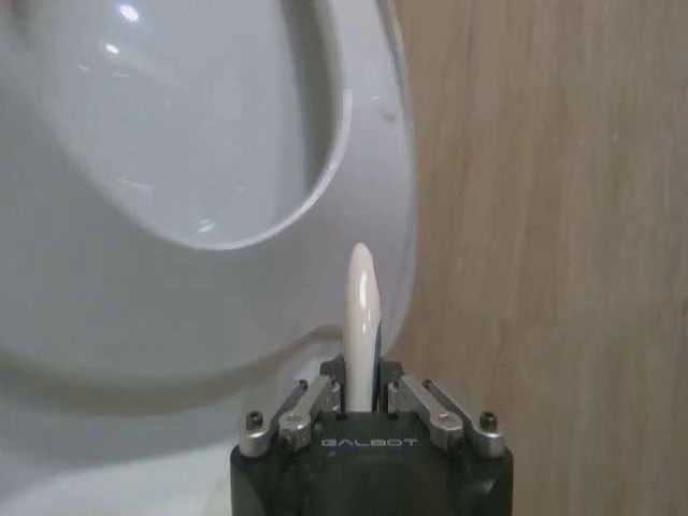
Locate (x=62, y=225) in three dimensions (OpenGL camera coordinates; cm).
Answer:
(-13.0, 1.3, -16.2)

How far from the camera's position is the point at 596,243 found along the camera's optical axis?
468 mm

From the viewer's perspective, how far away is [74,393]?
0.193 m

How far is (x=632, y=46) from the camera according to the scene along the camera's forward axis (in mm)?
462

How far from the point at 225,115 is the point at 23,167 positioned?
146 mm

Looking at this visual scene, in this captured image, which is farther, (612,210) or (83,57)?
(612,210)

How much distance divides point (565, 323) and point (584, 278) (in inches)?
2.02

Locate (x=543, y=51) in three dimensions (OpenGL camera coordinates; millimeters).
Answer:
(314, 251, -547)

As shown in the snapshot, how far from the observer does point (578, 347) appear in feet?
1.539

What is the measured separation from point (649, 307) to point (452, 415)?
1.434 feet

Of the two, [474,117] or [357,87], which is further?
[474,117]

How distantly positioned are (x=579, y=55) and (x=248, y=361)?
0.563 metres

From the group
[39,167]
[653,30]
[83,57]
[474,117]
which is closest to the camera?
[39,167]

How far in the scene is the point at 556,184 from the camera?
512 mm

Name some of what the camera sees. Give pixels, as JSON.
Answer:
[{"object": "handle", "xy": [361, 307]}]

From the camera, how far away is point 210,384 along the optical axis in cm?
24.1

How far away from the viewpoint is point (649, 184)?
433mm

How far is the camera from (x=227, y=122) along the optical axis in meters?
0.278
